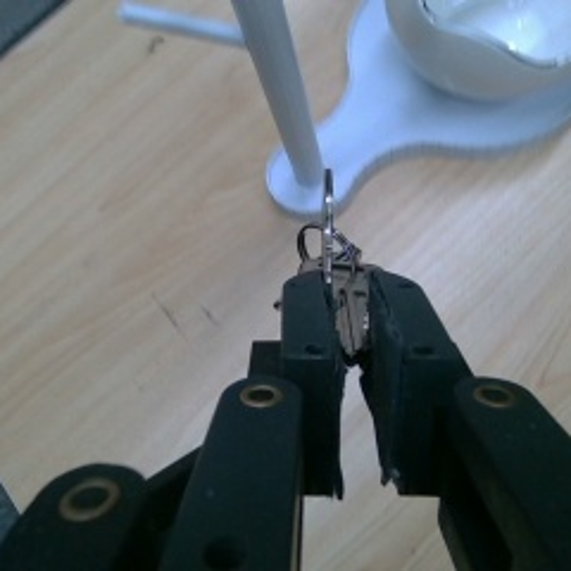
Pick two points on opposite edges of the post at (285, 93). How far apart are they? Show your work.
Real span ≈ 1.8 cm
Edge pixels: (268, 99), (304, 87)
Span in the image = √((304 − 268)² + (99 − 87)²) = 38 px
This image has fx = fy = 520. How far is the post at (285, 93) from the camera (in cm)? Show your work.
Depth = focal length × real span / span in the image = 520 × 1.8 / 38 = 24.6 cm
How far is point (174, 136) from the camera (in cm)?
37.8
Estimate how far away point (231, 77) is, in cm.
38.5
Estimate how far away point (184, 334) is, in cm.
33.3
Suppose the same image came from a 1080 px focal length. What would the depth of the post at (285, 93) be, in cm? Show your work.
Depth = focal length × real span / span in the image = 1080 × 1.8 / 38 = 51.2 cm
